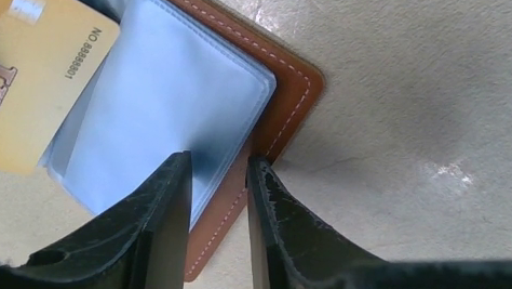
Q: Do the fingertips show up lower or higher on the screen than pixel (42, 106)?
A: lower
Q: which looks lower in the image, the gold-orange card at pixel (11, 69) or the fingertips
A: the fingertips
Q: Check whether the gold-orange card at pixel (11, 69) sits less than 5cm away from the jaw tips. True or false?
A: false
